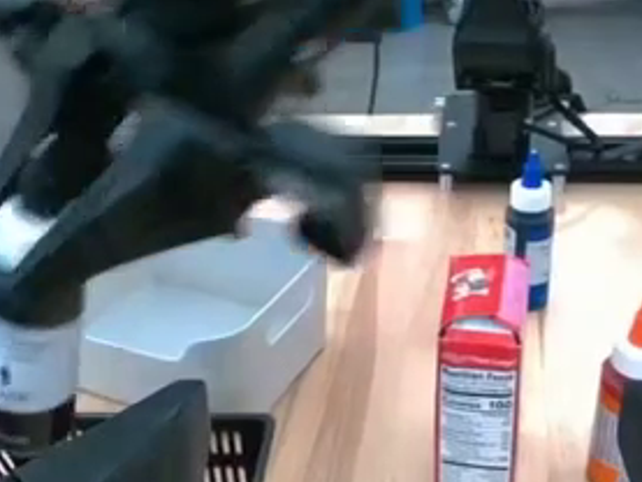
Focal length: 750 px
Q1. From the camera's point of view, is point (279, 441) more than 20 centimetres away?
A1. Yes.

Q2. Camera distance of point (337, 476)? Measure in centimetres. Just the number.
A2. 42.7

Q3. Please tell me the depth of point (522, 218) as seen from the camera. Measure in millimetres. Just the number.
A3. 515

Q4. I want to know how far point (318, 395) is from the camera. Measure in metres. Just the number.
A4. 0.489

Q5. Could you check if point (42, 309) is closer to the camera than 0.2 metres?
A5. No.

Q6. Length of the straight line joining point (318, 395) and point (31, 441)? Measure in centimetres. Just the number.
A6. 23.4

